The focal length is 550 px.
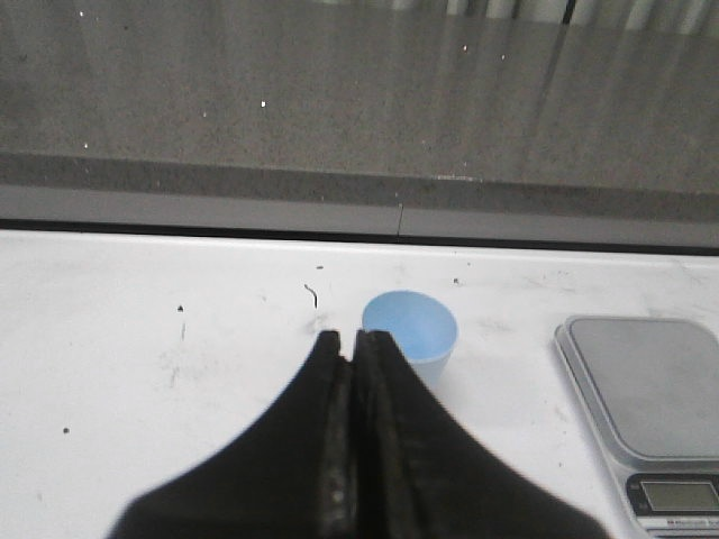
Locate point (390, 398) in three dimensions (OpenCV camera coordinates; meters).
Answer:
(0.005, 0.025, 0.091)

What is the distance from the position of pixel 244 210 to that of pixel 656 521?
45.3 centimetres

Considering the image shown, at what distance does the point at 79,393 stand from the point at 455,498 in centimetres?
45.3

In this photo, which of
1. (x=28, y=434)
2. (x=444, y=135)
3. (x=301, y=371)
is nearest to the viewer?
(x=301, y=371)

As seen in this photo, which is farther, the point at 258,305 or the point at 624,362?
the point at 258,305

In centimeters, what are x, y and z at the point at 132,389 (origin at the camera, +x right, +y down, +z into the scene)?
(-18.5, 11.7, 44.9)

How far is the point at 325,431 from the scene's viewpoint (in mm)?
78

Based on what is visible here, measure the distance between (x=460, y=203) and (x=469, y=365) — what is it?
18.2 cm

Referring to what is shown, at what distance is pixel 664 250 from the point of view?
674mm

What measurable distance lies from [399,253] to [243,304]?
18.7cm

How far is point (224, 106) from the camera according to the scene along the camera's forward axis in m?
0.658

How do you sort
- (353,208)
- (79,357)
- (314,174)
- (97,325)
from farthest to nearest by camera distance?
1. (353,208)
2. (314,174)
3. (97,325)
4. (79,357)

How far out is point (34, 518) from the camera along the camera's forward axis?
363 millimetres

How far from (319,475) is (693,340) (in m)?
0.531

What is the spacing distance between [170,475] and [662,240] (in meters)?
0.585

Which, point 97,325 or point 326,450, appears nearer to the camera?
point 326,450

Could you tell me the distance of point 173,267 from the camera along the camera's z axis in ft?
1.858

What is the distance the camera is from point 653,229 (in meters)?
0.646

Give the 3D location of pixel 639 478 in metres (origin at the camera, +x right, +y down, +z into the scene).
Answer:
(0.202, 0.170, 0.402)

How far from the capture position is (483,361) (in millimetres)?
507

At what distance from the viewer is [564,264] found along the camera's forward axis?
0.632 metres

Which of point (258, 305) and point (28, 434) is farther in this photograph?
point (258, 305)

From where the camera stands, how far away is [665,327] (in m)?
0.507
